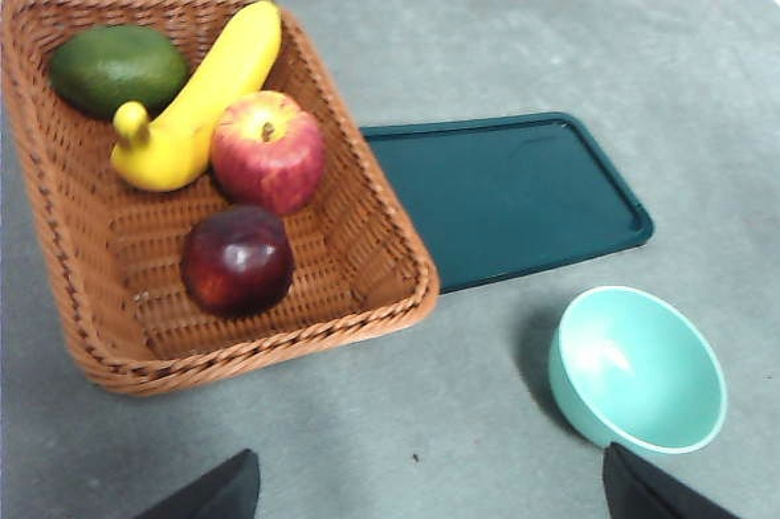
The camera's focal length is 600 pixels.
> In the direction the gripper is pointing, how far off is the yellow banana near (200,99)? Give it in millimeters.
304 mm more.
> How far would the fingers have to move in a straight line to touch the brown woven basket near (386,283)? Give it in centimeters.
It's 26.3 cm.
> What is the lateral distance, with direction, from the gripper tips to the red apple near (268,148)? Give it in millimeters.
Maybe 100 mm left.
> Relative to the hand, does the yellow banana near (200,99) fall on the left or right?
Left, judging by the image.
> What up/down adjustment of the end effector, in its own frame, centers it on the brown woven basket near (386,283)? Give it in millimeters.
Move 41 mm down.
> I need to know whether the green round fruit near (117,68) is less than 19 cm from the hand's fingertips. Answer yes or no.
No
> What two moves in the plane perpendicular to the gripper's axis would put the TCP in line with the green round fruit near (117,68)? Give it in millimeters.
It's 200 mm left and 86 mm up.
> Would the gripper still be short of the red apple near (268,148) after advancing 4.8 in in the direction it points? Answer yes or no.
Yes
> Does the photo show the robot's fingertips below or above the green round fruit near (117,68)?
In the photo, the robot's fingertips are below the green round fruit near (117,68).
